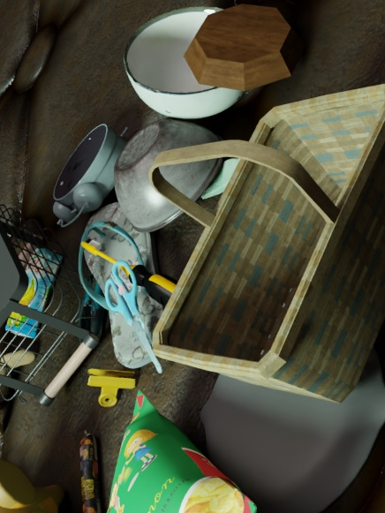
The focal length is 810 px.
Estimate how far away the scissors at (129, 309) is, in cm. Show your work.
Opposite edges: (110, 262), (140, 367)
Actual size parallel to the image plane ≈ 11.7 cm
Size in the image = √((140 - 110)² + (367 - 262)²) = 109 px
Depth = focal length × actual size / size in the image = 810 × 11.7 / 109 = 86.9 cm
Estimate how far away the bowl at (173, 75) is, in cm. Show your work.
Opposite edges: (167, 12), (196, 119)
Actual size parallel to the image plane ≈ 12.8 cm
Size in the image = √((196 - 167)² + (119 - 12)²) = 111 px
Depth = focal length × actual size / size in the image = 810 × 12.8 / 111 = 93.4 cm
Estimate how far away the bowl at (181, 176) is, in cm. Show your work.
Opposite edges: (123, 215), (209, 130)
Actual size parallel to the image plane ≈ 13.8 cm
Size in the image = √((209 - 123)² + (215 - 130)²) = 121 px
Depth = focal length × actual size / size in the image = 810 × 13.8 / 121 = 92.4 cm
